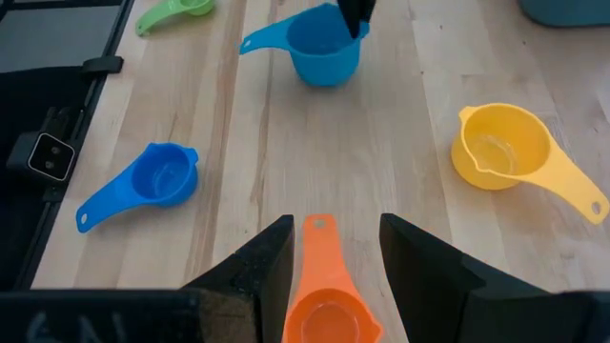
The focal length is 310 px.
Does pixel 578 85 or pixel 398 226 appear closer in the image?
pixel 398 226

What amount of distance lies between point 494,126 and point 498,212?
88mm

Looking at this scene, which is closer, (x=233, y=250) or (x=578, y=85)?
(x=233, y=250)

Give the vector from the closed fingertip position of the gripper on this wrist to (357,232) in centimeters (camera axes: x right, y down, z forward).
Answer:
(4.0, 4.0, 19.4)

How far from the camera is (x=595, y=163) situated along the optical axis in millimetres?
311

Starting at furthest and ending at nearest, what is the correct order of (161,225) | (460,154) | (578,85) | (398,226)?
(578,85) > (161,225) > (460,154) > (398,226)

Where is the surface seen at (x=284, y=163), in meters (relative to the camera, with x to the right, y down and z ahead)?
(-0.024, -0.011, 0.342)

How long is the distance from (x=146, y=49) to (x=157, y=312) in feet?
1.616

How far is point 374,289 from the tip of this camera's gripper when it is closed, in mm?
200

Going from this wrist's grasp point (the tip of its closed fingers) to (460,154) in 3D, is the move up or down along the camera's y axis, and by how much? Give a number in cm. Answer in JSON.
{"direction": "up", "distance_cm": 3.6}

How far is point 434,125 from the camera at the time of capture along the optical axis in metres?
0.346

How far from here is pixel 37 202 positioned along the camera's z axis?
13.69 inches

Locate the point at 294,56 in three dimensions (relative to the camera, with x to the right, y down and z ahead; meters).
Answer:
(-0.013, -0.126, 0.332)

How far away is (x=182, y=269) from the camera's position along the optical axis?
11.94 inches

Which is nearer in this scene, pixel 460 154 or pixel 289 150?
pixel 460 154

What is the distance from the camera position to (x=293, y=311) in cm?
24.3

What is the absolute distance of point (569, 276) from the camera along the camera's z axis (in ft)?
0.887

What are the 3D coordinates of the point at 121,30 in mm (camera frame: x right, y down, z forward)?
(-278, -216, 458)

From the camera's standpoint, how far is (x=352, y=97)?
14.59 inches

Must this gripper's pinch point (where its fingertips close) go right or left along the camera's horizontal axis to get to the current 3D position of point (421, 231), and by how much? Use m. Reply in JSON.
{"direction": "right", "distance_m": 0.023}

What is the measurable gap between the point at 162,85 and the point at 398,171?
0.319m

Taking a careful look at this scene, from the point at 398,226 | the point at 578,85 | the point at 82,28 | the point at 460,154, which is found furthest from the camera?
the point at 82,28

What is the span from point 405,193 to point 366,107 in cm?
11.4

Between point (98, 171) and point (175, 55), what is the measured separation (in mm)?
185

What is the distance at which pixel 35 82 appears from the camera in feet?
1.420

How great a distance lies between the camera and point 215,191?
335 millimetres

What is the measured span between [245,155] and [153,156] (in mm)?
97
